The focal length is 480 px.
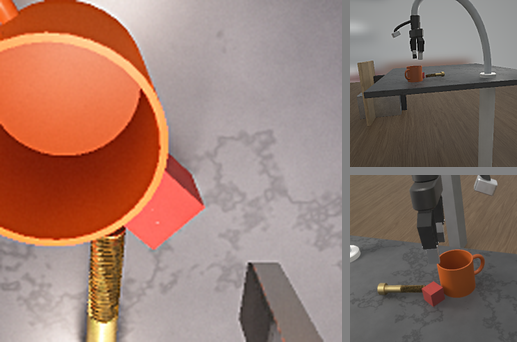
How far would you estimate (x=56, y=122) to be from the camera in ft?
0.825

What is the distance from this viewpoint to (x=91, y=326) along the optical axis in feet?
0.977

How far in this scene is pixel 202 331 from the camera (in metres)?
0.343

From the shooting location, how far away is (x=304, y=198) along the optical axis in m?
0.303

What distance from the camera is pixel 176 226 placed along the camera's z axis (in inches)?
10.03

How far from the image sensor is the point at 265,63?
0.259 meters
